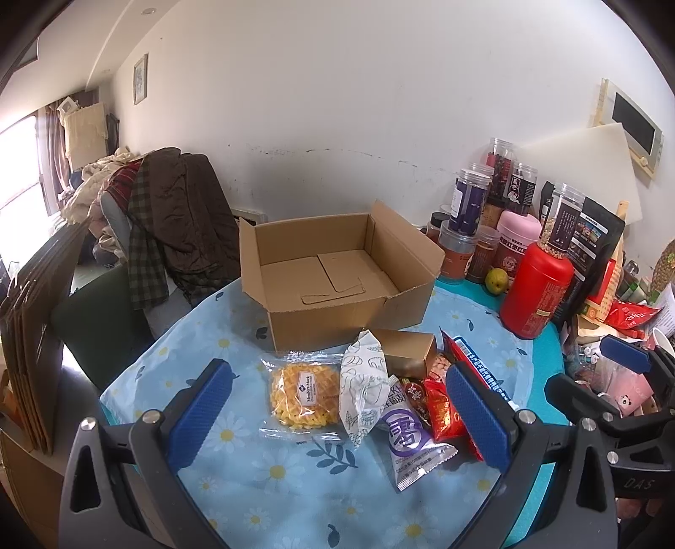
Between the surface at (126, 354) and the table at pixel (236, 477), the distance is 90.3 cm.
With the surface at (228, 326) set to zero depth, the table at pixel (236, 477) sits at -16.1 cm.
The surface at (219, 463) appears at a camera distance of 20.6 cm.
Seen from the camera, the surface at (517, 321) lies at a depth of 36.7 cm.
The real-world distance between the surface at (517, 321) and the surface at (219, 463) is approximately 48.5 cm.
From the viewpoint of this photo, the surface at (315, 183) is 80.6 cm away.
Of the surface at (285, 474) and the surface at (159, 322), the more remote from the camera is the surface at (159, 322).
